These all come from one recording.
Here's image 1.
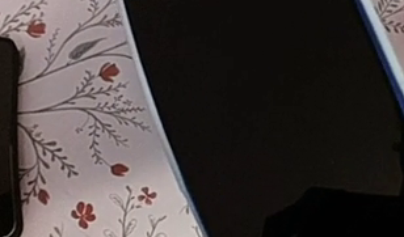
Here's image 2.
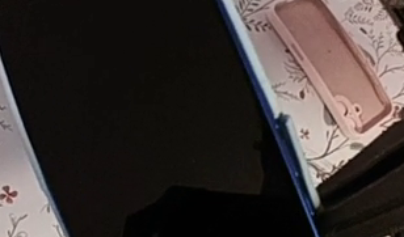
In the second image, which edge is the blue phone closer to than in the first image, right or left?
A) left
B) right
A

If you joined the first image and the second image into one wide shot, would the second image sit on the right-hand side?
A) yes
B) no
A

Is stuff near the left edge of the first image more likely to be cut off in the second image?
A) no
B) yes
B

